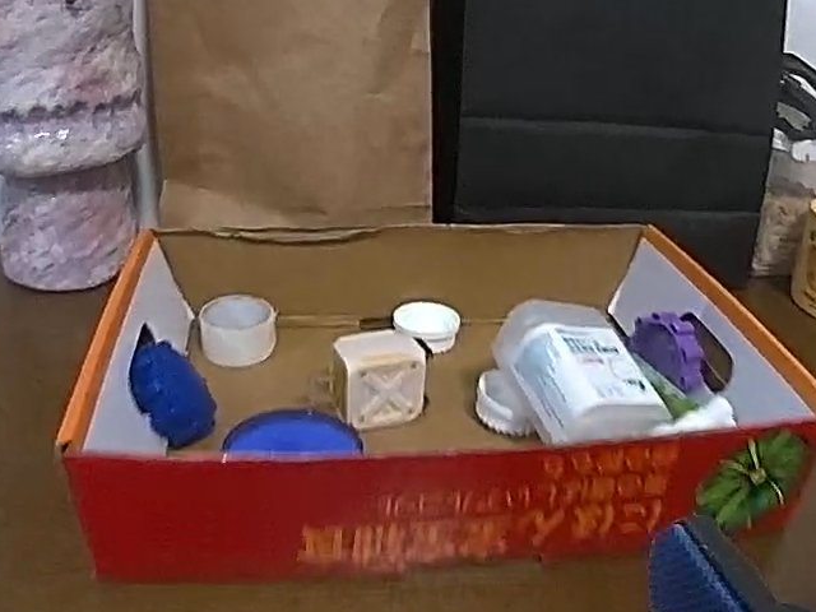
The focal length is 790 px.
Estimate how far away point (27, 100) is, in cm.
46.9
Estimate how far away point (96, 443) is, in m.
0.29
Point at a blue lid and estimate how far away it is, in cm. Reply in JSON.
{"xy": [295, 432], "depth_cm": 37.3}
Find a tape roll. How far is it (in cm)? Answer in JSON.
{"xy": [239, 328], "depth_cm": 47.8}
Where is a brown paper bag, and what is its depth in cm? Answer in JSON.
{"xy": [281, 23], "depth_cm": 52.3}
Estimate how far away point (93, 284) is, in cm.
55.1
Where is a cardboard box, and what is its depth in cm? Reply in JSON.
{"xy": [436, 490], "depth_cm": 28.2}
